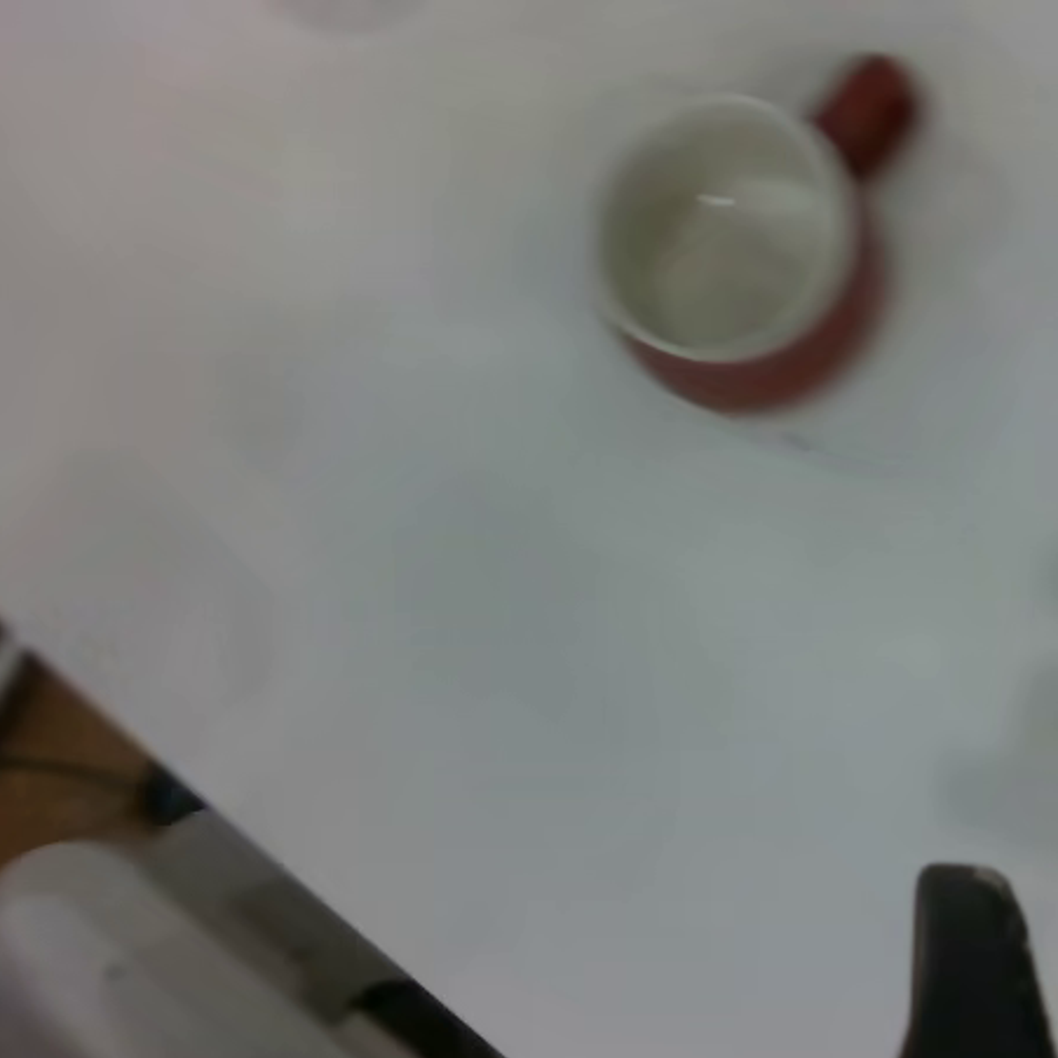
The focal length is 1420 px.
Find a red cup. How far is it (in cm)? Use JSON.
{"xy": [742, 270], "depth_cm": 45.4}
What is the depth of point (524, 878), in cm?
52.0
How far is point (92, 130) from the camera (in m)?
0.544
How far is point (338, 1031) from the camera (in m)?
0.806
